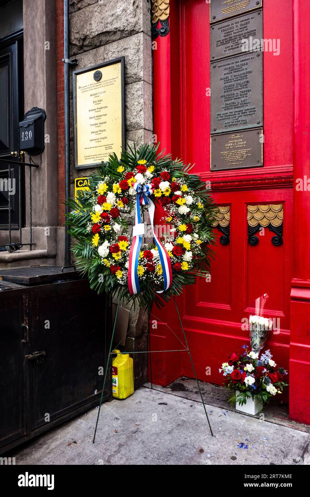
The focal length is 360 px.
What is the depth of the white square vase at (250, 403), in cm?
311.5
